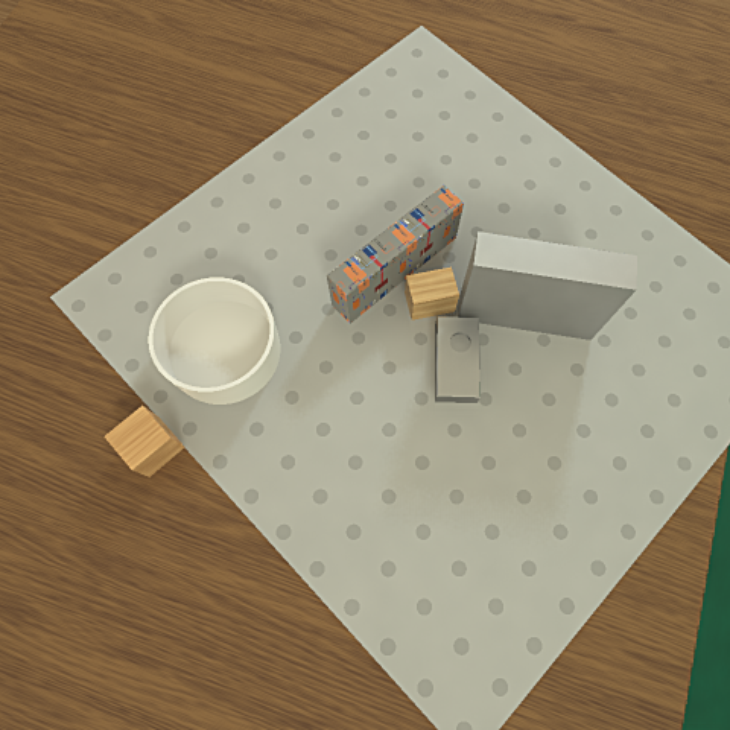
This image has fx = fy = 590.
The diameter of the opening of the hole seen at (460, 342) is 0.017 m.
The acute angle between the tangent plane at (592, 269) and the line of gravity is 90°.
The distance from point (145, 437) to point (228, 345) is 0.096 m.
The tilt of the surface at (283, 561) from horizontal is 1°.
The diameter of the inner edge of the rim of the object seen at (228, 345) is 0.086 m.
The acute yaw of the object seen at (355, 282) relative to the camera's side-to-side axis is 41°.
